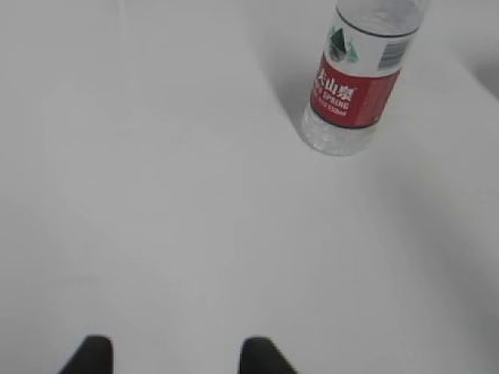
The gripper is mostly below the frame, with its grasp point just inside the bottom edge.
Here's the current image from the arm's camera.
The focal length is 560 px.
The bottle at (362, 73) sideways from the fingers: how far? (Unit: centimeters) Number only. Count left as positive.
-13.7
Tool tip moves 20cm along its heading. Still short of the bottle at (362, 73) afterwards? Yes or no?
yes
